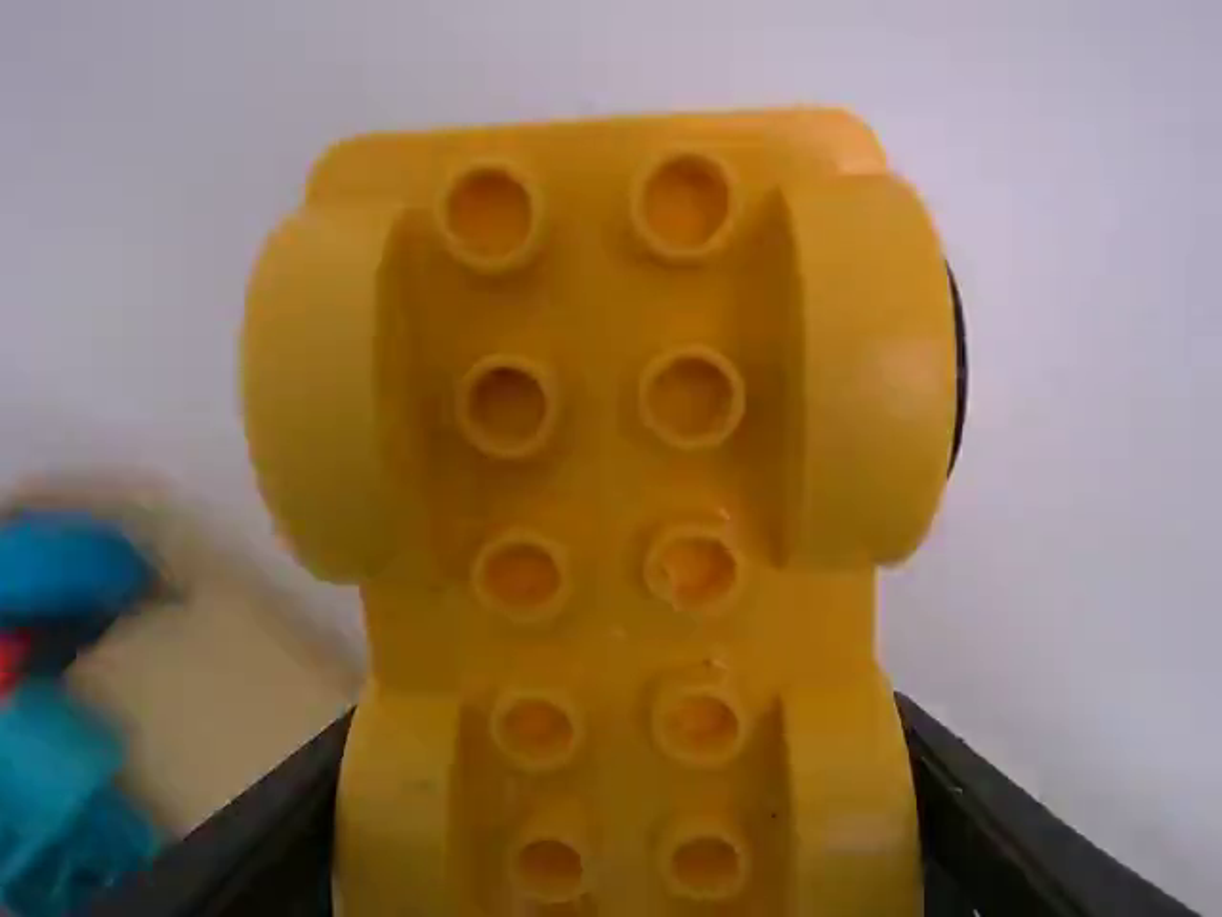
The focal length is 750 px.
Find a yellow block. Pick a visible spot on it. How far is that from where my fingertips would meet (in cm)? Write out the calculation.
Where the fingertips would meet: at (631, 736), depth ≈ 9.5 cm
Yellow block: at (606, 438), depth ≈ 7.0 cm
Ahead = object depth − fingertip depth = 7.0 − 9.5 = -2.5 cm
Right of the fingertips ≈ -0.2 cm
Down from the fingertips ≈ -3.7 cm
Distance = √(ahead² + right² + down²) = √((-2.5)² + (-0.2)² + (-3.7)²) = 4.5 cm
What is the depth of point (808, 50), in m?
0.17
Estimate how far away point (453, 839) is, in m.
0.07
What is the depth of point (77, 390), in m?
0.20
